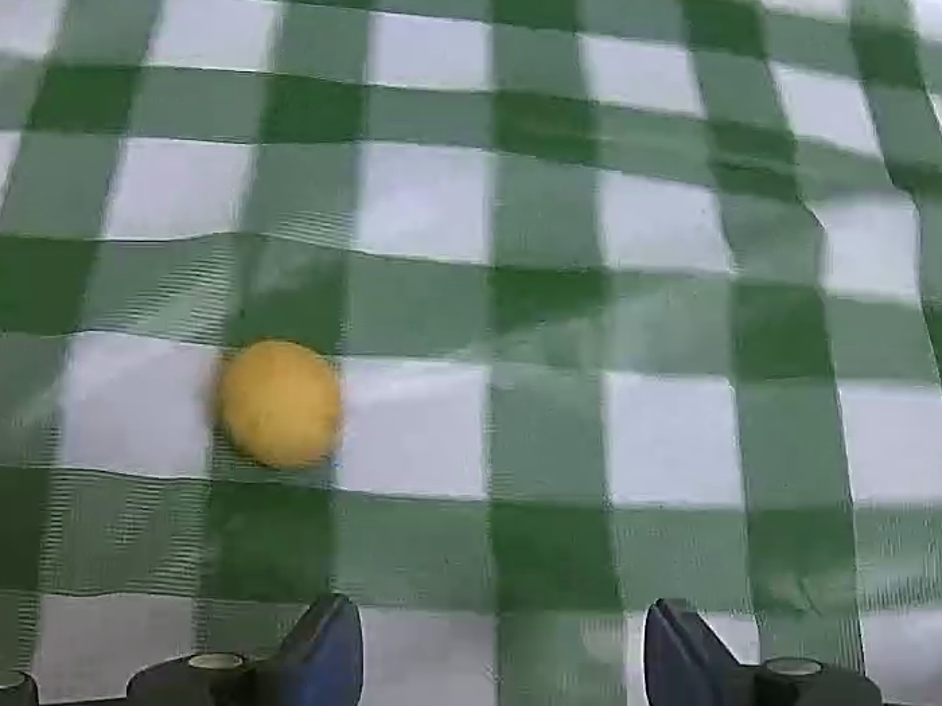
what is distance of the yellow fruit at pixel x=277, y=393 to the camera
I need it in cm. Tell me briefly.
Depth: 19.3 cm.
1 cm of clearance, enough for the yellow fruit at pixel x=277, y=393? Return a boolean.
false
